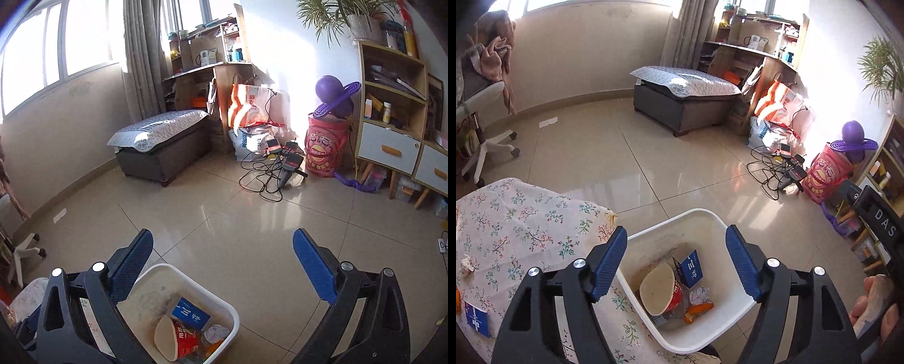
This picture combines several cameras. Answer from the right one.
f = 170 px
**hey which is further back, the white bin located at (738, 310) or the blue carton located at (692, 269)**
Ranking the white bin located at (738, 310) and the blue carton located at (692, 269) by depth, the farther comes out as the blue carton.

**What distance separates the crumpled wrapper located at (699, 295) from the camera?**
The distance between the lens and the crumpled wrapper located at (699, 295) is 385 mm.

**Estimate the real-world distance between the white bin located at (738, 310) and the crumpled wrapper located at (699, 295).**
The real-world distance between the white bin located at (738, 310) and the crumpled wrapper located at (699, 295) is approximately 185 mm.

**Tell me how far into the scene point (661, 177) sits, measured from the camera.**
Along the camera's viewing axis, point (661, 177) is 782 mm out.

**Point (700, 87) and the red paper cup located at (661, 293): which of them is farther from the lens?**
As for point (700, 87) and the red paper cup located at (661, 293), the farther away is point (700, 87).

